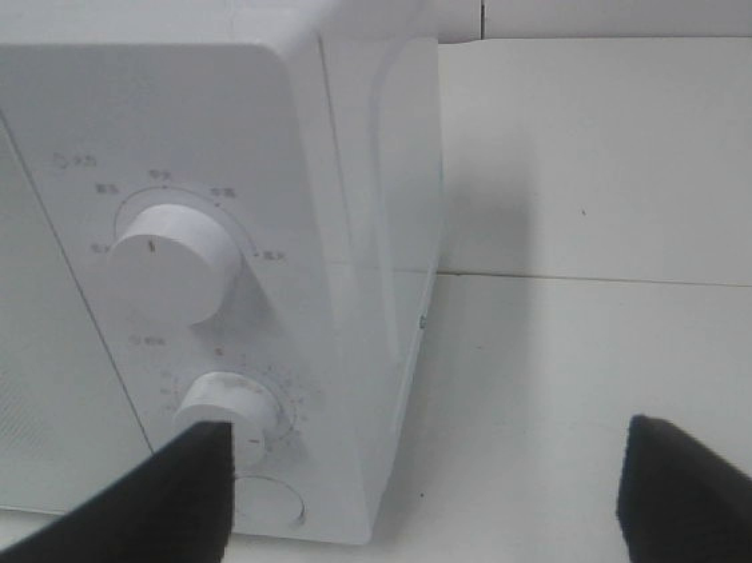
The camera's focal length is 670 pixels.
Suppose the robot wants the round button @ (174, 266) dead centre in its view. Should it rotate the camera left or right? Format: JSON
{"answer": "left"}

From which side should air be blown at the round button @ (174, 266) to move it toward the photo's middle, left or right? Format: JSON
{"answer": "left"}

